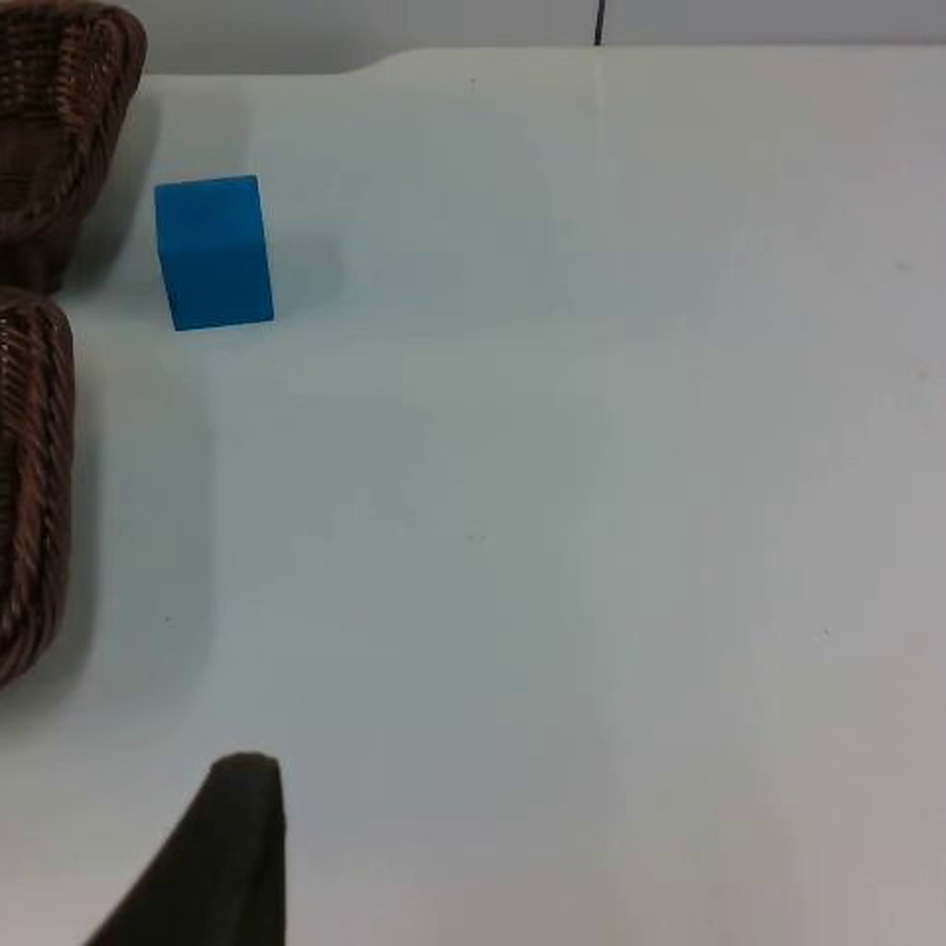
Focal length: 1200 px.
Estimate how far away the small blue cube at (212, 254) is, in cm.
54.9
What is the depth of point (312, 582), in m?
0.48
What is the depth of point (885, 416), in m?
0.52
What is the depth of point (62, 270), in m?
0.58
